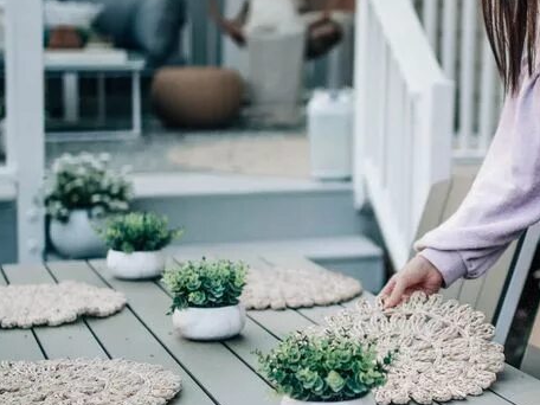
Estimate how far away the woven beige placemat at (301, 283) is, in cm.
263.5
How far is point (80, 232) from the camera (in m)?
4.512
